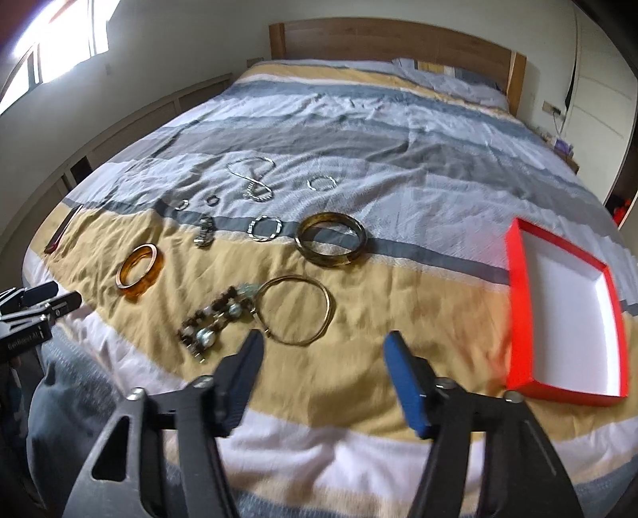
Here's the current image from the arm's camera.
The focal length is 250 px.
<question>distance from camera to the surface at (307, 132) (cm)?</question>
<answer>46.3 centimetres.</answer>
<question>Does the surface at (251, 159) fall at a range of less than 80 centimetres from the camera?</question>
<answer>Yes.</answer>
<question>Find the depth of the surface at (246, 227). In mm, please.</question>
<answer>276 millimetres.</answer>
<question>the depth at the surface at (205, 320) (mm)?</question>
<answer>197 millimetres.</answer>
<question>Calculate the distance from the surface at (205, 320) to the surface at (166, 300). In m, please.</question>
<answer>0.055 metres.</answer>
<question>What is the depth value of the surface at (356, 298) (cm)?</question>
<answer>21.3 centimetres.</answer>
